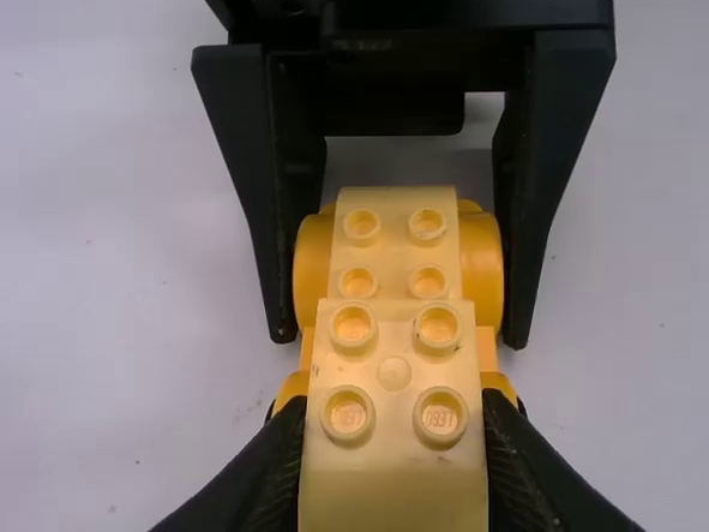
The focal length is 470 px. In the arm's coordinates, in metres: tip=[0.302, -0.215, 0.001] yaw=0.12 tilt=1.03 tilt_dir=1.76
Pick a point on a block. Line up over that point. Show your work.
Block: pixel (394, 489)
Spot straight below the gripper: (396, 418)
Offset right in the picture ≈ 0.000 m
Offset up in the picture ≈ -0.014 m
Picture right, in the arm's axes = (cos(yaw), sin(yaw)) = (cos(0.12), sin(0.12)) = (0.993, 0.120)
Picture up, in the arm's axes = (-sin(yaw), cos(yaw)) = (-0.120, 0.993)
Move = offset right · picture right + offset up · picture up = 0.000 · (0.993, 0.120) + (-0.014) · (-0.120, 0.993) = (0.002, -0.014) m
Goal = tip + move = (0.302, -0.215) + (0.002, -0.014) = (0.304, -0.229) m
Distance to move = √(0.002² + (-0.014)²) = 0.014 m
Lined up before moving (within 0.02 m)? 0.014 < 0.02, so yes
